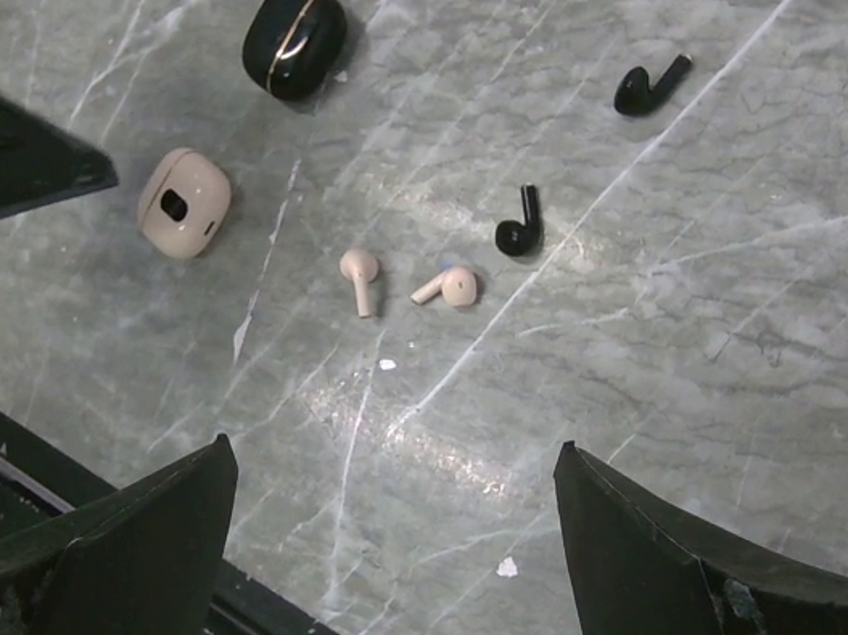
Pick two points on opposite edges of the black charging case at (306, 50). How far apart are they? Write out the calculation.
Actual size: about 4.8 cm
Edges: (243, 50), (341, 50)
Size in pixels = 341 - 243 = 98 px
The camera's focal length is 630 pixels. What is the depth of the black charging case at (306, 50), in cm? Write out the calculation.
Depth = focal length * actual size / size in pixels = 630 * 4.8 / 98 = 30.9 cm
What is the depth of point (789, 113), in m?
0.231
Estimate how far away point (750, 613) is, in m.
0.063
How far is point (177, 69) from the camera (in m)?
0.348
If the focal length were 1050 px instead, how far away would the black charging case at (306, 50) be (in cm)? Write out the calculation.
Depth = focal length * actual size / size in pixels = 1050 * 4.8 / 98 = 51.4 cm
